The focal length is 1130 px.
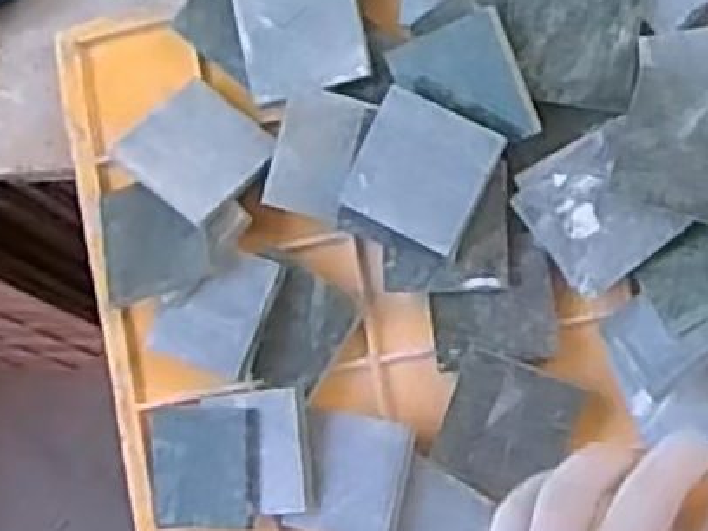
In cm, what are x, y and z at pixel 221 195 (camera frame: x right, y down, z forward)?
(-5.2, -2.8, 47.7)

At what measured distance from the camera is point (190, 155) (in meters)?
0.49

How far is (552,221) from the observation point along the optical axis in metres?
0.43

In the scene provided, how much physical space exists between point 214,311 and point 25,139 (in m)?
0.13

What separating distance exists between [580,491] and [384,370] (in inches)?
4.65

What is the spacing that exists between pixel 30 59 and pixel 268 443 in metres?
0.21

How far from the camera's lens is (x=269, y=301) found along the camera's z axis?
467mm

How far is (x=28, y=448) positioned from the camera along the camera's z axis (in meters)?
1.13

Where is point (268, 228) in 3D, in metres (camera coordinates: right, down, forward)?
(-0.034, -0.015, 0.484)

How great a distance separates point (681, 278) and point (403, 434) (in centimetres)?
12.5

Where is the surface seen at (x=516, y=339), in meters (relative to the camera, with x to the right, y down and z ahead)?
(0.064, 0.029, 0.437)

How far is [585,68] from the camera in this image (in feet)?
1.41

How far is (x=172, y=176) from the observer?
1.589 feet

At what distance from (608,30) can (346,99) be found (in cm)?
10.7

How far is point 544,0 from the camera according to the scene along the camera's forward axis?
0.43 m

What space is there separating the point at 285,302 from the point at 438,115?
10.0cm

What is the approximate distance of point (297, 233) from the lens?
19.12 inches

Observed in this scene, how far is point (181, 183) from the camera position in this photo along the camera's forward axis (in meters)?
0.48
